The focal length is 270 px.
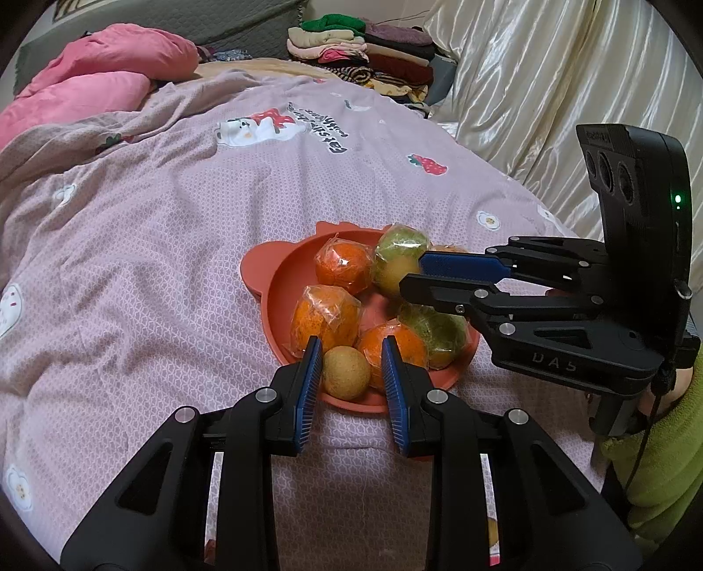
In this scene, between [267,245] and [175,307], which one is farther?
[267,245]

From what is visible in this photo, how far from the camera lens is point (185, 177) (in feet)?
0.677

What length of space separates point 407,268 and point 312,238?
0.068m

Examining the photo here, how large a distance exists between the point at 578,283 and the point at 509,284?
111 millimetres

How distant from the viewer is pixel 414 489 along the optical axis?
4.35 inches

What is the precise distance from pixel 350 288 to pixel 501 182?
15.81 inches

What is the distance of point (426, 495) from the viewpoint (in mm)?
109

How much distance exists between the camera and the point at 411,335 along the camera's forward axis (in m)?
0.142

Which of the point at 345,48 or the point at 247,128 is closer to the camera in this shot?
the point at 247,128

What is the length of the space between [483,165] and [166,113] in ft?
1.875

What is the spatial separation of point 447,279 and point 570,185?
1.547 meters

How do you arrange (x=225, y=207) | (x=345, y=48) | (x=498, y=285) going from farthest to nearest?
(x=345, y=48) > (x=498, y=285) > (x=225, y=207)

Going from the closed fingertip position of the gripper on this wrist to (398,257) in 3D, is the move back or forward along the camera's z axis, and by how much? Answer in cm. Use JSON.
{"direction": "forward", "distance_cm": 5.3}

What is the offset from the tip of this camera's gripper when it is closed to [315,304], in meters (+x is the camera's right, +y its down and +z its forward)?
(-0.018, -0.023, 0.004)

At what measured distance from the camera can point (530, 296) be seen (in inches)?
4.06

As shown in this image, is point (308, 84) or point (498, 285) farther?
point (308, 84)

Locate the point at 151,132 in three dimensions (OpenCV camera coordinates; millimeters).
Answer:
(-278, -207, 257)

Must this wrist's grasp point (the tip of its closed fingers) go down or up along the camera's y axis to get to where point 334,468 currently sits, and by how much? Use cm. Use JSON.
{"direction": "down", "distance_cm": 5.9}

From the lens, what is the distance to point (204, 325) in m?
0.134

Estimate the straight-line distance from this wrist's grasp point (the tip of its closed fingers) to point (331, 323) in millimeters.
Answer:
17

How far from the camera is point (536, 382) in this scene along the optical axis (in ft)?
0.551

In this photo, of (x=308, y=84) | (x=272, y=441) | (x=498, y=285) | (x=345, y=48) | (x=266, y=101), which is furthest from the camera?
(x=345, y=48)

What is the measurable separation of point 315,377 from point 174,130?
377 mm

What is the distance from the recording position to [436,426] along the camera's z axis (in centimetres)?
6.8

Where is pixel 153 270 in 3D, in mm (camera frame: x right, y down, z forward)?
(-124, -7, 136)

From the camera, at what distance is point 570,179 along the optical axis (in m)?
1.039

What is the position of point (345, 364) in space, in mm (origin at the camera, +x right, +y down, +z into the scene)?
(-3, 39, 124)
